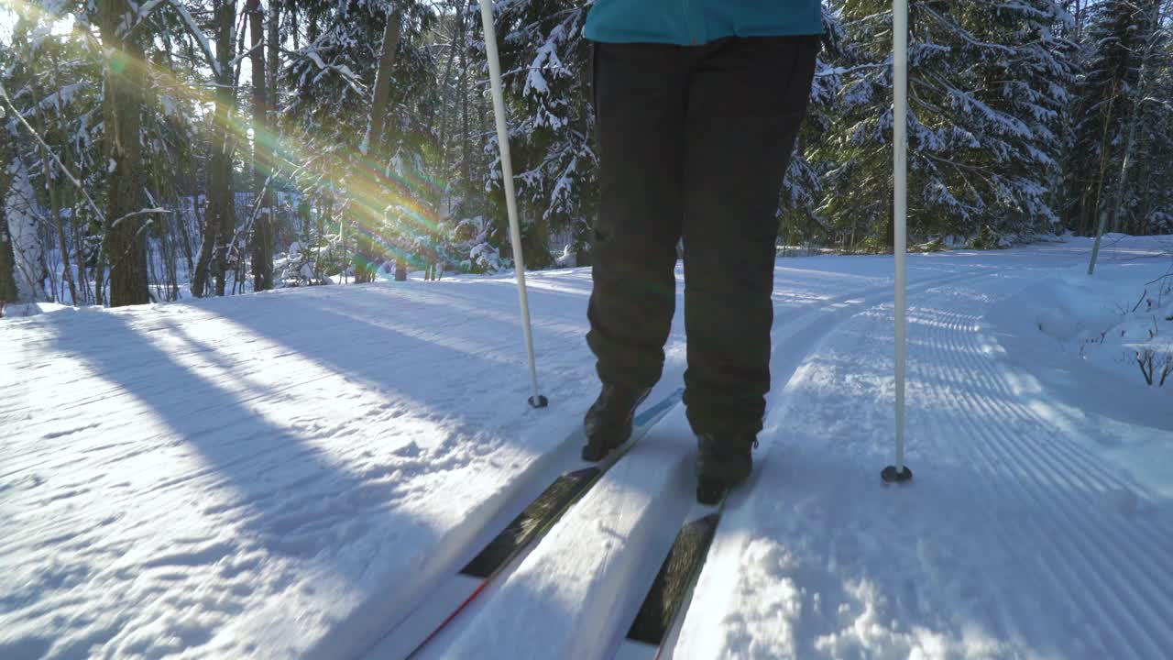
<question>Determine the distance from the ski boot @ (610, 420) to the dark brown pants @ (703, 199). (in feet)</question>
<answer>roughly 1.7 ft</answer>
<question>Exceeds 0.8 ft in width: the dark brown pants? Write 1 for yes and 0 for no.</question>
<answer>1</answer>
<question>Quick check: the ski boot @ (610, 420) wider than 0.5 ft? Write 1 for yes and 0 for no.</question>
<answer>0</answer>
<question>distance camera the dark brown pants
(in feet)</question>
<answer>roughly 4.3 ft</answer>
